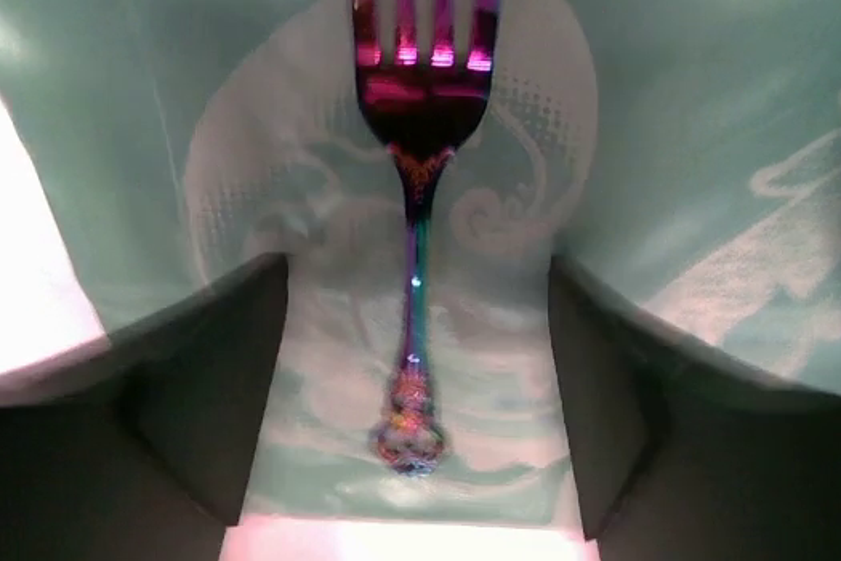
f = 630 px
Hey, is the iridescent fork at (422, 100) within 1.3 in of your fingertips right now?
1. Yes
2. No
2.
